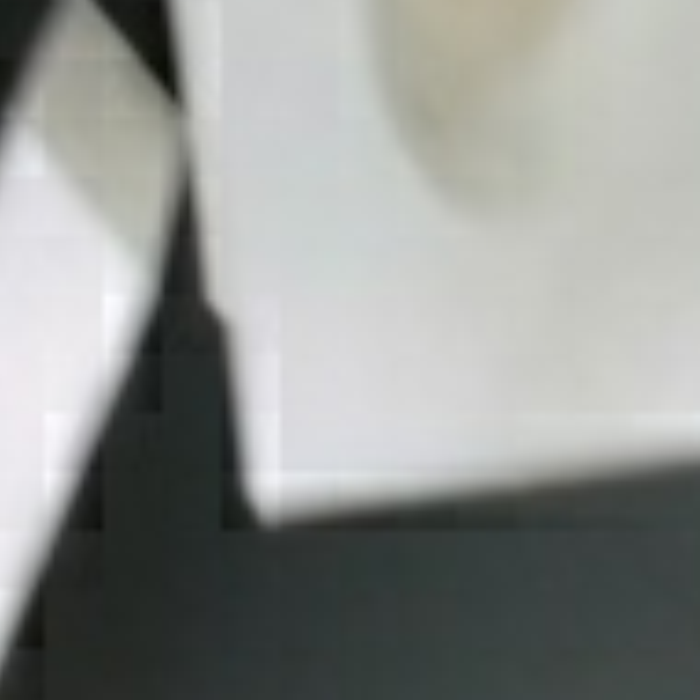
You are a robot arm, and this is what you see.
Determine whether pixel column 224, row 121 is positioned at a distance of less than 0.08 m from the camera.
No.
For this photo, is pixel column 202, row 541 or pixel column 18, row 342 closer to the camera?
Pixel column 18, row 342.
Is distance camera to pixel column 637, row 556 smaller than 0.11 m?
No.
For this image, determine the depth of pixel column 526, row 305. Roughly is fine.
0.11 m.
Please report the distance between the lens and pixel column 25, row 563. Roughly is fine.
0.16 m.
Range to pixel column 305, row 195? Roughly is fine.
0.11 m.
